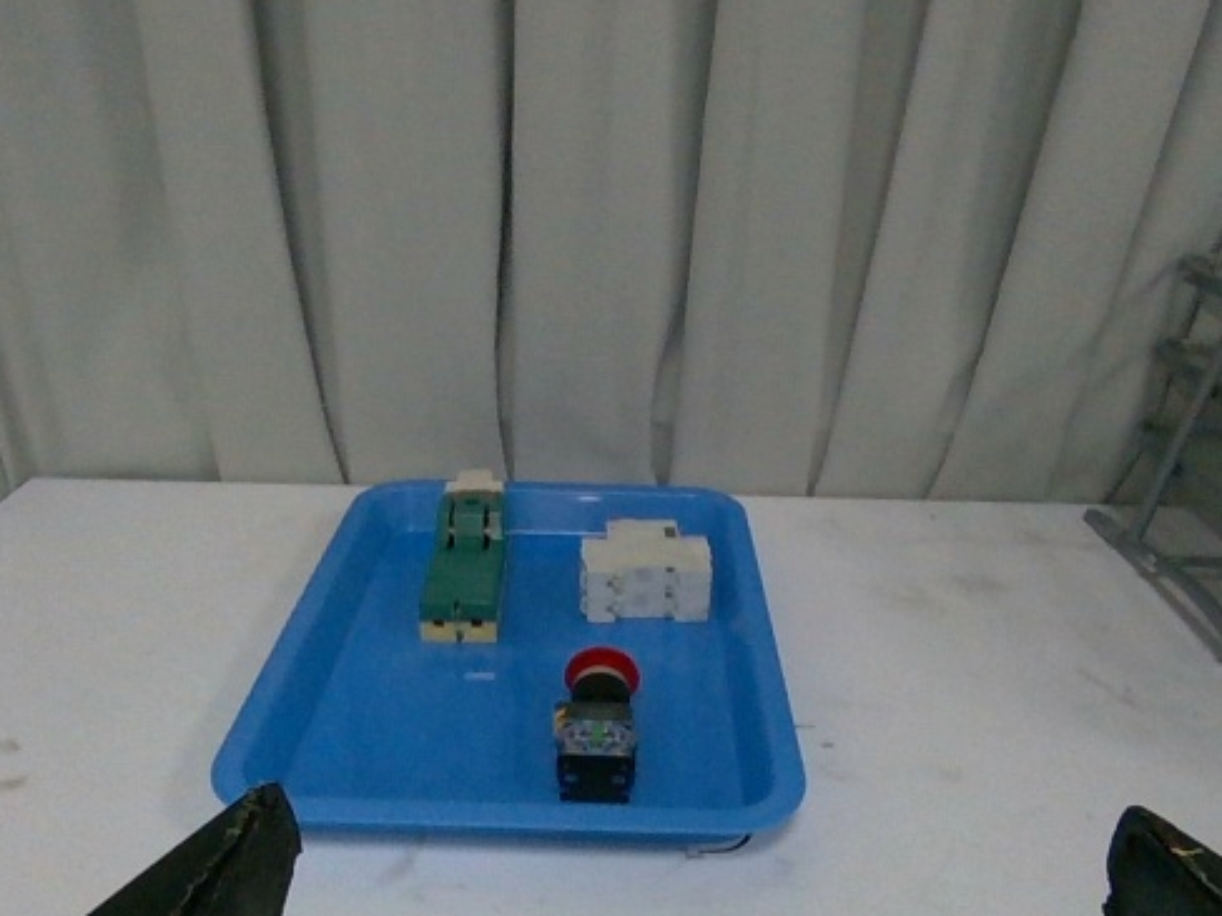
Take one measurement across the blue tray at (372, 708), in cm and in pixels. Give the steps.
Physical size ≈ 25.7 cm
Edges: (274, 650), (780, 669)
Apparent size = sqrt((780 - 274)^2 + (669 - 650)^2) = 506 px
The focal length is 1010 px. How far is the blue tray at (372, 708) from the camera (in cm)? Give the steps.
Depth = focal length * physical size / apparent size = 1010 * 25.7 / 506 = 51.3 cm
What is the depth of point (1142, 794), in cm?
48.0
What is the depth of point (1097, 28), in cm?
54.4
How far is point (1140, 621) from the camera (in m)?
0.61
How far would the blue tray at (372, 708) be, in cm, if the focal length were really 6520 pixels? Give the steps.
Depth = focal length * physical size / apparent size = 6520 * 25.7 / 506 = 331.2 cm
